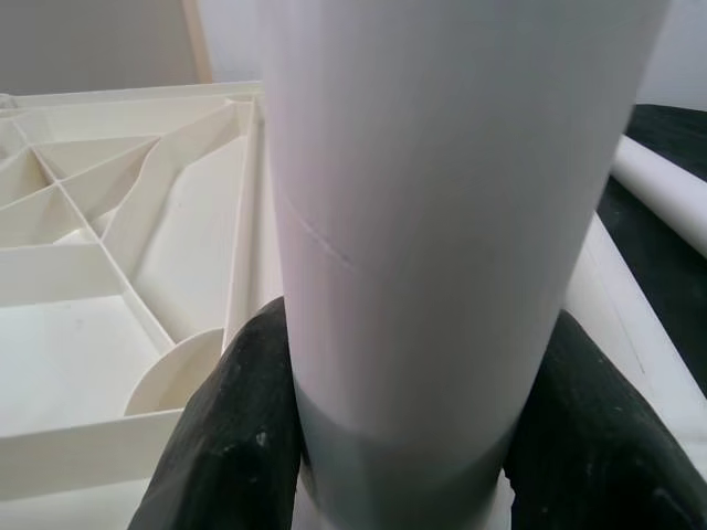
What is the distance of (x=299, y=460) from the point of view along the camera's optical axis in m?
0.067

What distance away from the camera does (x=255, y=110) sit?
1.250ft

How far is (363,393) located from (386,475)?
0.049 feet

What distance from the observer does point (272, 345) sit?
0.065 m

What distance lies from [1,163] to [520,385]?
341mm

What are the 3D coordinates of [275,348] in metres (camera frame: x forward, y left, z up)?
(0.065, 0.011, -0.013)

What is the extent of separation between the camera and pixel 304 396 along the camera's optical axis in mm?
62

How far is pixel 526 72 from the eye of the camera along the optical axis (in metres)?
0.044

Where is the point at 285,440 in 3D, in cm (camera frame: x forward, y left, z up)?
(6.0, 0.9, -2.4)

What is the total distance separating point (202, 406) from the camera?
0.197 ft

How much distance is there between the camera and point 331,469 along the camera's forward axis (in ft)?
0.212

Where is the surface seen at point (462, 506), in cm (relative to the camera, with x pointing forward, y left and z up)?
(6.6, -1.6, -3.7)

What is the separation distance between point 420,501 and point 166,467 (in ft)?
0.115

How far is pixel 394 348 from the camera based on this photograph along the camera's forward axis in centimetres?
5.1

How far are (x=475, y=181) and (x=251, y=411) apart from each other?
0.039 meters

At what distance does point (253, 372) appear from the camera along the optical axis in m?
0.062

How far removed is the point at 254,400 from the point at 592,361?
4.6 cm

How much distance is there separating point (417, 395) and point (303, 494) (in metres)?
0.033
